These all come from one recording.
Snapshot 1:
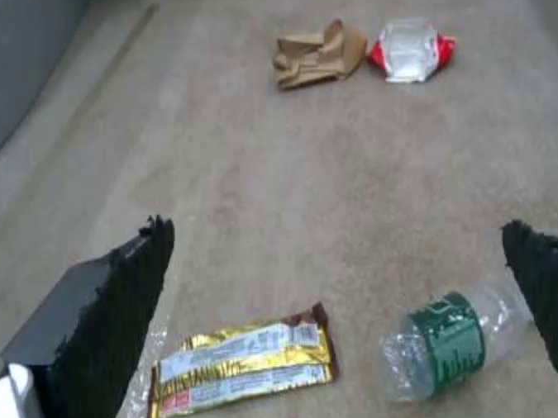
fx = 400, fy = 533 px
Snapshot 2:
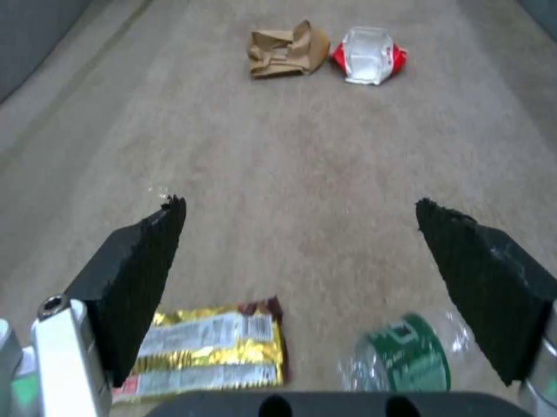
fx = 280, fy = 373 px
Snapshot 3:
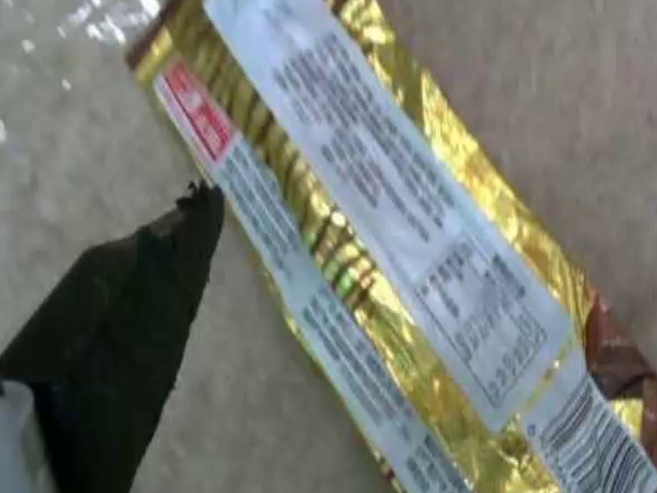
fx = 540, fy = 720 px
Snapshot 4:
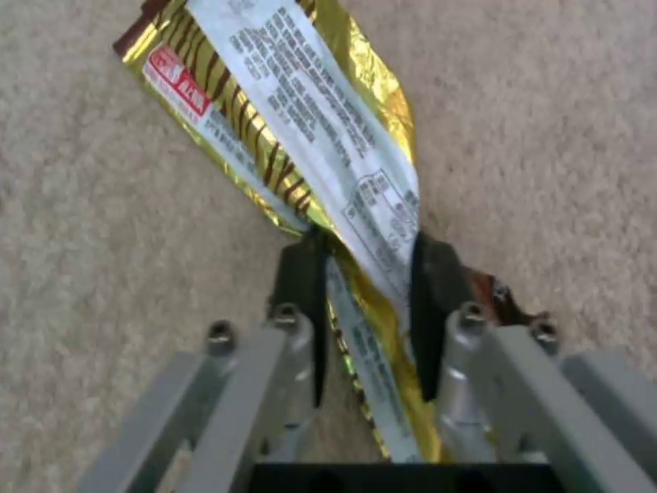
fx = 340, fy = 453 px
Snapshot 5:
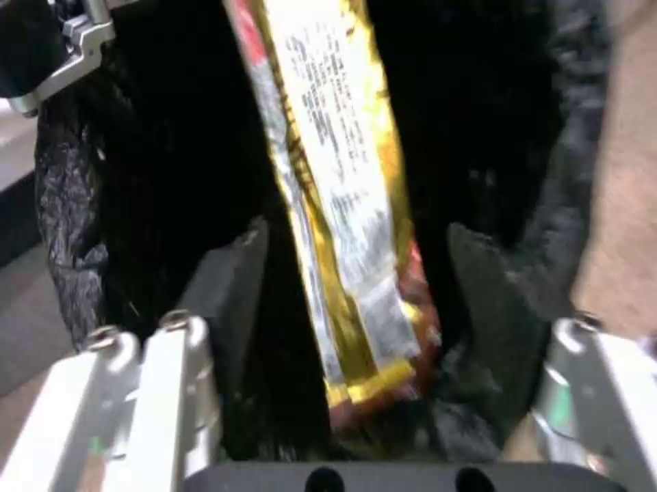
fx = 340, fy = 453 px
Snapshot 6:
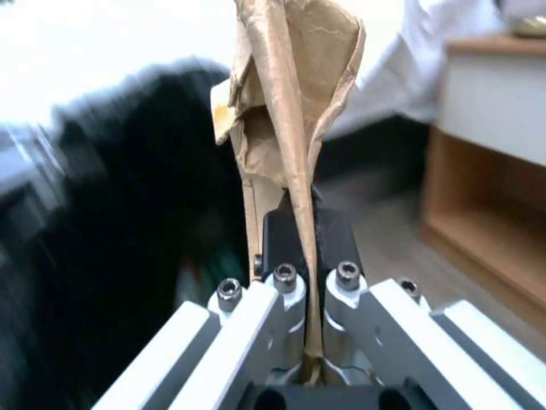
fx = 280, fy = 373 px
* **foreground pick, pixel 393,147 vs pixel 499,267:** pixel 499,267
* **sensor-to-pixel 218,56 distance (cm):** 52.2
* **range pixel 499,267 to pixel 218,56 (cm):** 73.2
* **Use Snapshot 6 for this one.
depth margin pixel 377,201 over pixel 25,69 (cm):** 59.2
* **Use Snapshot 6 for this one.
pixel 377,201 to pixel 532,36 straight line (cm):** 54.4
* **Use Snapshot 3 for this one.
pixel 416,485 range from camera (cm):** 14.7
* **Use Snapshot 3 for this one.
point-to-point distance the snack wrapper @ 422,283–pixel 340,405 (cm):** 3.7
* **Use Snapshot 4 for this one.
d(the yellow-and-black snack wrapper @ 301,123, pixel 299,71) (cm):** 1.7
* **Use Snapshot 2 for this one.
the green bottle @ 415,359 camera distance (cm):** 22.5
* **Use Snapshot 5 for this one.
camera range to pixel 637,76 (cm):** 59.9
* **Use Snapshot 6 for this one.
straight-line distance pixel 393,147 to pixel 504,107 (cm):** 26.3
